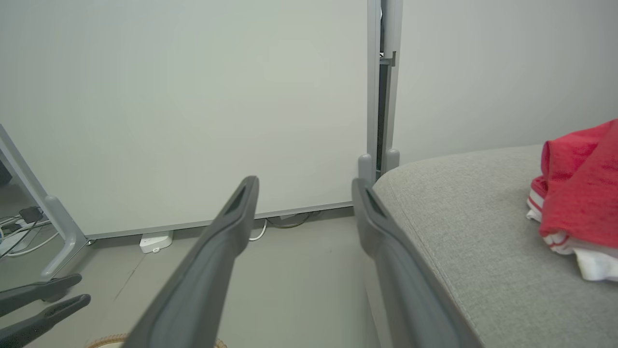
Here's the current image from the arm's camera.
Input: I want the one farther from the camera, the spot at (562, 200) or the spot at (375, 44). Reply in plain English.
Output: It would be the spot at (375, 44).
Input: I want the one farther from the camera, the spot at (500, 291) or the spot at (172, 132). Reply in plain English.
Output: It would be the spot at (172, 132).
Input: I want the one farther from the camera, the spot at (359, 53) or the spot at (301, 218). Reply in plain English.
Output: It would be the spot at (301, 218).
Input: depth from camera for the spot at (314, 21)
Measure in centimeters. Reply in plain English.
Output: 50.6 centimeters or so.
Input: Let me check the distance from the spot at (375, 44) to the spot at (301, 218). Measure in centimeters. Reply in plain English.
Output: Approximately 56.4 centimeters.
